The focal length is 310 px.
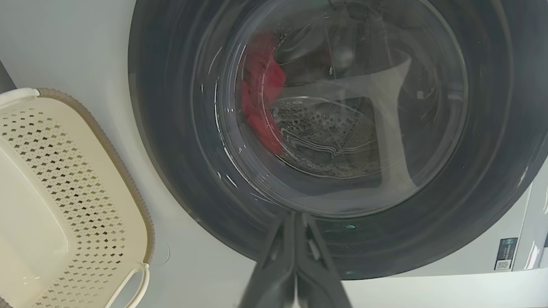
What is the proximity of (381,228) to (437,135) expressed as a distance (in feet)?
0.47

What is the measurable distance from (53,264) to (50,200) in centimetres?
9.7

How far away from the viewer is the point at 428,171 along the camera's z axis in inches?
15.45

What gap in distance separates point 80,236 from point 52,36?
0.28 meters

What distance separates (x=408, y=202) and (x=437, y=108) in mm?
126

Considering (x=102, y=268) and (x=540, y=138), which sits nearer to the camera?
(x=540, y=138)

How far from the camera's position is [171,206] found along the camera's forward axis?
1.597 feet

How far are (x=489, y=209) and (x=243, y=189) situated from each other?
313 mm

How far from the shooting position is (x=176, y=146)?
407mm

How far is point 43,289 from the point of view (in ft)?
1.32

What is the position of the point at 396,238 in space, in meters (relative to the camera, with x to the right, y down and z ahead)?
(0.166, 0.114, 0.404)

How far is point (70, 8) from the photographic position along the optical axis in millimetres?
382

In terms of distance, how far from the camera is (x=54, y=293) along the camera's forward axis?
1.324ft

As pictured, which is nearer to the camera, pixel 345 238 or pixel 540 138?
pixel 540 138

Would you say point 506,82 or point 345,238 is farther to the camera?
point 345,238

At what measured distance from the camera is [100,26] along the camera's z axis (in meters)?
0.39

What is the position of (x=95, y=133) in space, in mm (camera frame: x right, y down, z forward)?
(-241, -27, 436)

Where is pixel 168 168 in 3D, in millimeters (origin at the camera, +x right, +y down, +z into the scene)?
(-135, 19, 409)

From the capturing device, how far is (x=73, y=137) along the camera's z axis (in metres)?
0.43

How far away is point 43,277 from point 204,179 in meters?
0.26

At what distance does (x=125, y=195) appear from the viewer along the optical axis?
47.0 centimetres
